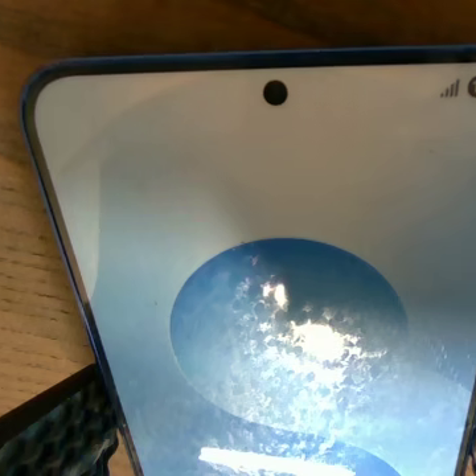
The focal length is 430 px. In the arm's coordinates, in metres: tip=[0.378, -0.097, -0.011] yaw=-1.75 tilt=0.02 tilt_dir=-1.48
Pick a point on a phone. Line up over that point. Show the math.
Phone: pixel (287, 187)
Going straight down, the gripper lands at: (291, 390)
Gap right in the image ≈ -0.001 m
Gap up in the image ≈ 0.050 m
Image right, in the arm's axes = (cos(yaw), sin(yaw)) = (cos(-1.75), sin(-1.75)) = (-0.178, -0.984)
Image up, in the arm's axes = (-sin(yaw), cos(yaw)) = (0.984, -0.178)
Move = gap right × image right + gap up × image up = -0.001 × (-0.178, -0.984) + 0.050 × (0.984, -0.178) = (0.049, -0.008) m
Target = tip + move = (0.378, -0.097) + (0.049, -0.008) = (0.427, -0.105) m
Length of the move = √(0.049² + (-0.008)²) = 0.050 m
Lined up already (within 0.02 m)? 0.050 ≥ 0.02, so no
